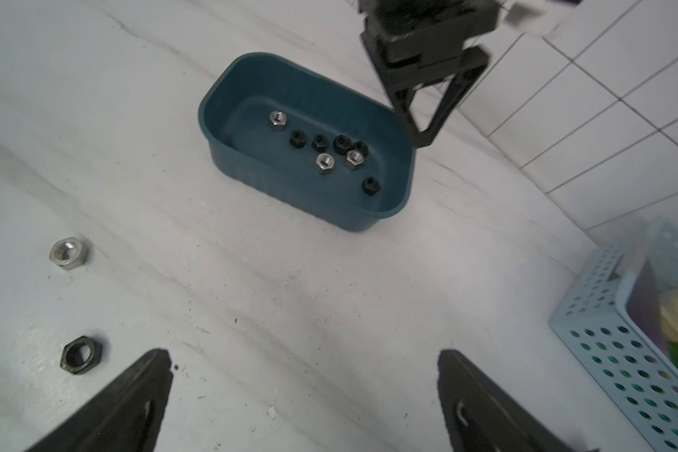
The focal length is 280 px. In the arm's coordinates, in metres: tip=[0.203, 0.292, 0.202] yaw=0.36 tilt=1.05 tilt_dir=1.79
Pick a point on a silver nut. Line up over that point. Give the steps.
Silver nut: pixel (67, 254)
Where the gripper would land: (256, 383)
Error right in the image ~ -0.186 m
Error up in the image ~ 0.094 m
Image right, in the arm's axes = (cos(yaw), sin(yaw)) = (cos(0.36), sin(0.36)) = (0.936, 0.352)
Image up, in the arm's axes = (-sin(yaw), cos(yaw)) = (-0.352, 0.936)
Move = error right * image right + error up * image up = -0.186 * (0.936, 0.352) + 0.094 * (-0.352, 0.936) = (-0.207, 0.023) m
Target = tip + move = (0.203, 0.292) + (-0.207, 0.023) = (-0.004, 0.315) m
Length of the move = sqrt((-0.207)**2 + 0.023**2) = 0.208 m
Lined up before moving (within 0.02 m)? 0.208 >= 0.02, so no
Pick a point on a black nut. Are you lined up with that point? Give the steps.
Black nut: pixel (81, 356)
Where the gripper would land: (256, 383)
Error right in the image ~ -0.144 m
Error up in the image ~ 0.015 m
Image right, in the arm's axes = (cos(yaw), sin(yaw)) = (cos(0.36), sin(0.36)) = (0.936, 0.352)
Image up, in the arm's axes = (-sin(yaw), cos(yaw)) = (-0.352, 0.936)
Move = error right * image right + error up * image up = -0.144 * (0.936, 0.352) + 0.015 * (-0.352, 0.936) = (-0.140, -0.037) m
Target = tip + move = (0.203, 0.292) + (-0.140, -0.037) = (0.063, 0.255) m
Length of the move = sqrt((-0.140)**2 + (-0.037)**2) = 0.145 m
Lined up (within 0.02 m)? 0.145 >= 0.02, so no
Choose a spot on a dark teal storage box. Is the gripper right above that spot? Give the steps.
Dark teal storage box: pixel (263, 83)
Where the gripper would land: (256, 383)
Error right in the image ~ -0.027 m, after correcting for the viewing angle (in raw pixels, the point is right of the landing spot)
Error up in the image ~ 0.337 m
Image right, in the arm's axes = (cos(yaw), sin(yaw)) = (cos(0.36), sin(0.36)) = (0.936, 0.352)
Image up, in the arm's axes = (-sin(yaw), cos(yaw)) = (-0.352, 0.936)
Move = error right * image right + error up * image up = -0.027 * (0.936, 0.352) + 0.337 * (-0.352, 0.936) = (-0.144, 0.306) m
Target = tip + move = (0.203, 0.292) + (-0.144, 0.306) = (0.059, 0.598) m
Length of the move = sqrt((-0.144)**2 + 0.306**2) = 0.338 m
Lined up (within 0.02 m)? 0.338 >= 0.02, so no
